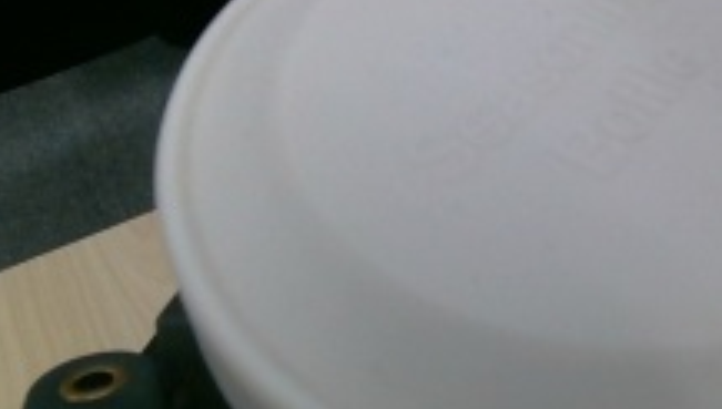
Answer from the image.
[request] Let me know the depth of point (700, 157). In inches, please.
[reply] 2.7 inches
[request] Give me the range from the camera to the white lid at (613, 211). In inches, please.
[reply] 2.6 inches
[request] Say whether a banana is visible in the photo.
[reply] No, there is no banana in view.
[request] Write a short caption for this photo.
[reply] Close-up of a round white object
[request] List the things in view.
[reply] A large round white object with faint raised lettering, a dark part with a brass-coloured ring around a hole, a light wood surface and a dark grey area.
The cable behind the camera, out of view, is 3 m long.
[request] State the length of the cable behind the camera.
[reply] 3 m
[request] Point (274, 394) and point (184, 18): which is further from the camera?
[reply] point (184, 18)
